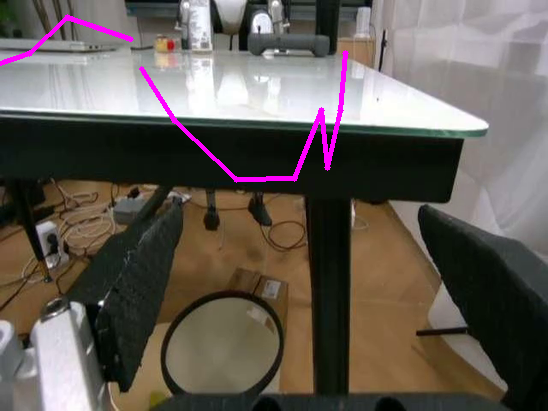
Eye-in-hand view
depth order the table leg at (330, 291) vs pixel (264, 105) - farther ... the table leg at (330, 291)
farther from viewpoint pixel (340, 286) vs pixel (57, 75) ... pixel (57, 75)
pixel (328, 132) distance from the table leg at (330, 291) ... 17 centimetres
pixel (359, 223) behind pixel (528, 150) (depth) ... 92 centimetres
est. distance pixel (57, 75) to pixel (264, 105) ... 31 centimetres
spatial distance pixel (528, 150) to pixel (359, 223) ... 97 centimetres
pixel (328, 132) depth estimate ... 20 centimetres
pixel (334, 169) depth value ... 21 centimetres
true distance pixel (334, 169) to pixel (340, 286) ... 14 centimetres
